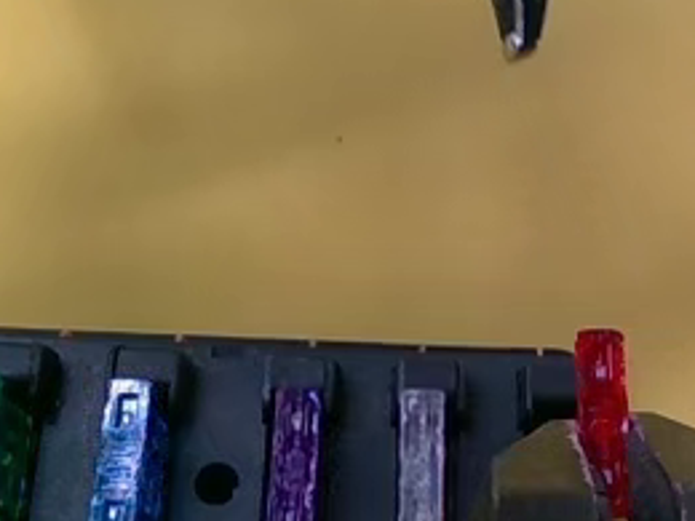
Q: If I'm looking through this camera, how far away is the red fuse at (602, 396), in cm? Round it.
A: Looks like 10 centimeters.
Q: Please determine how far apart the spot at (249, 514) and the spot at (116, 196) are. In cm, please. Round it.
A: Close to 6 centimeters.
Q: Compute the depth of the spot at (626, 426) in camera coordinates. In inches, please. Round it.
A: Its depth is about 4 inches.
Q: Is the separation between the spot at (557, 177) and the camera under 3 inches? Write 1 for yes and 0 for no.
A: 0
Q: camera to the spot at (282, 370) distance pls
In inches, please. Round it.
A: Looks like 5 inches.
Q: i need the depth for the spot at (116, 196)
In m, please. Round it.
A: Its depth is about 0.16 meters.
